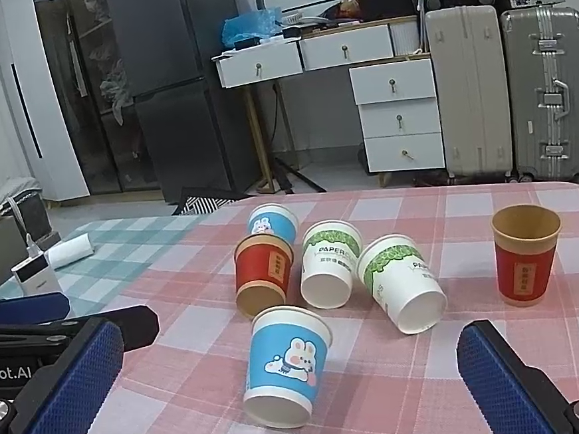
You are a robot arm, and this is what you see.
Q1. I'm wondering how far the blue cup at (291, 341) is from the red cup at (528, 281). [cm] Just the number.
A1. 24.6

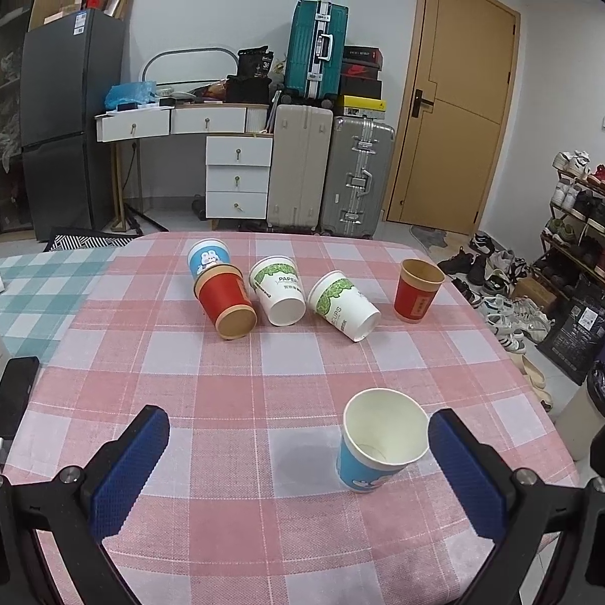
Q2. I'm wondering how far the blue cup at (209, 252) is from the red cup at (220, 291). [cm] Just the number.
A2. 11.3

